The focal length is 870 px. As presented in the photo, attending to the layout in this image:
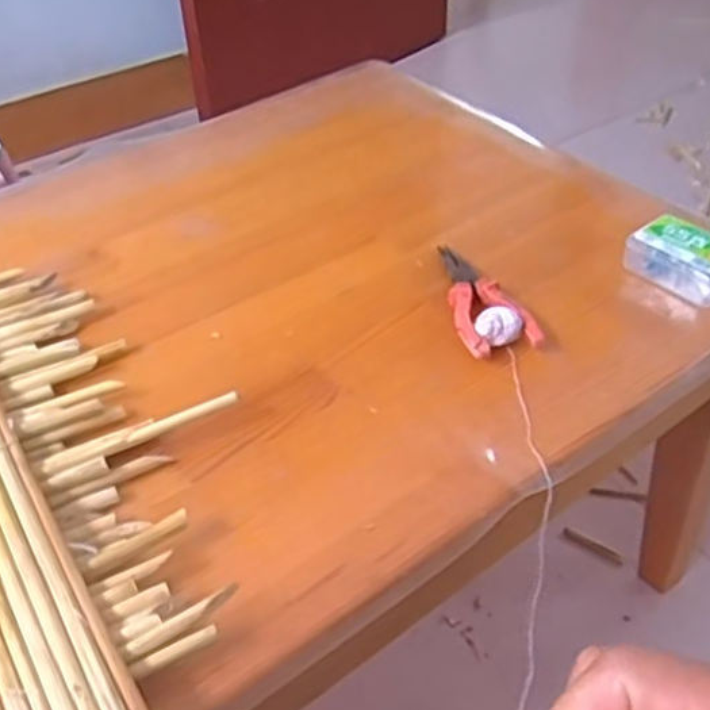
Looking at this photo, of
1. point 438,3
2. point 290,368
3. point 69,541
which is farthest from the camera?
point 438,3

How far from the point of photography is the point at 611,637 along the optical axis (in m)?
0.938

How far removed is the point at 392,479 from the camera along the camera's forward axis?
0.575 m

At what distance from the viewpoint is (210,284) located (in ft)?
2.370

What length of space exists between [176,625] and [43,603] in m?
0.072

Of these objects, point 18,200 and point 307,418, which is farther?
point 18,200

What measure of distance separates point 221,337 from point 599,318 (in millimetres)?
302

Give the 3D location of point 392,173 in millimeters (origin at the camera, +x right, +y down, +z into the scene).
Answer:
(37, -178, 852)

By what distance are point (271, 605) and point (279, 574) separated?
22 mm

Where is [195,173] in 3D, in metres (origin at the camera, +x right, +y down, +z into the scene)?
(-0.154, -0.175, 0.840)

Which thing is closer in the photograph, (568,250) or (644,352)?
(644,352)

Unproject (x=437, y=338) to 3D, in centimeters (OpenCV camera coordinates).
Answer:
(6.4, -1.3, 67.3)

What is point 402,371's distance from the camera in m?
0.649

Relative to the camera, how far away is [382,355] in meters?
0.664

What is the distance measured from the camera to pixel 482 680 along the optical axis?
90.8 cm

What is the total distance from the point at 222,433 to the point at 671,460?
52.5 cm

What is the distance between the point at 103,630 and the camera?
0.463m

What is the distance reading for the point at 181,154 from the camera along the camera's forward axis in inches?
34.12

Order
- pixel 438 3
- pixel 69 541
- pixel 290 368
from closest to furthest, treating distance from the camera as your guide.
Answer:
pixel 69 541 → pixel 290 368 → pixel 438 3

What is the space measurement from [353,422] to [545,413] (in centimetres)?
13.5

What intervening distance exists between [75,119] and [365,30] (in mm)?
610

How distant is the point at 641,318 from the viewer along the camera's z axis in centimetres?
69.3

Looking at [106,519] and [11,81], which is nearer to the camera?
[106,519]
